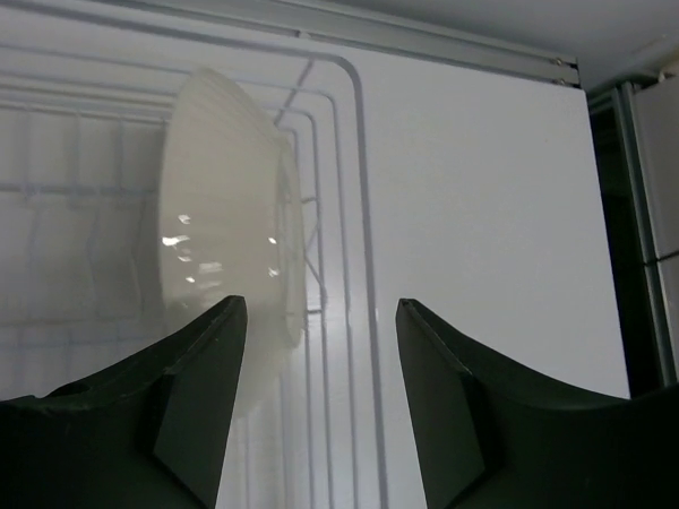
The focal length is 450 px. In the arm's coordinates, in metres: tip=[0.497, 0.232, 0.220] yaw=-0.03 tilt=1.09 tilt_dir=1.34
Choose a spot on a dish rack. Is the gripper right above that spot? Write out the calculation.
Dish rack: at (340, 170)
Spot straight below the gripper: (216, 324)
Error right in the picture ≈ 0.109 m
Error up in the picture ≈ 0.143 m
Picture right, in the arm's axes = (cos(yaw), sin(yaw)) = (cos(-0.03), sin(-0.03)) = (1.000, -0.030)
Picture up, in the arm's axes = (-sin(yaw), cos(yaw)) = (0.030, 1.000)
Move = error right × picture right + error up × picture up = 0.109 × (1.000, -0.030) + 0.143 × (0.030, 1.000) = (0.113, 0.140) m
New position = tip + move = (0.497, 0.232) + (0.113, 0.140) = (0.610, 0.372) m
Length of the move = √(0.113² + 0.140²) = 0.180 m
Lined up (within 0.02 m)? 0.180 ≥ 0.02, so no
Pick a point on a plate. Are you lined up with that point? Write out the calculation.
Plate: at (228, 192)
Spot straight below the gripper: (216, 324)
Error right in the picture ≈ -0.023 m (measured parallel to the ground, though from here the point appears right of the landing spot)
Error up in the picture ≈ 0.053 m
Picture right, in the arm's axes = (cos(yaw), sin(yaw)) = (cos(-0.03), sin(-0.03)) = (1.000, -0.030)
Picture up, in the arm's axes = (-sin(yaw), cos(yaw)) = (0.030, 1.000)
Move = error right × picture right + error up × picture up = -0.023 × (1.000, -0.030) + 0.053 × (0.030, 1.000) = (-0.021, 0.054) m
New position = tip + move = (0.497, 0.232) + (-0.021, 0.054) = (0.476, 0.286) m
Length of the move = √((-0.021)² + 0.054²) = 0.058 m
Lined up (within 0.02 m)? 0.058 ≥ 0.02, so no
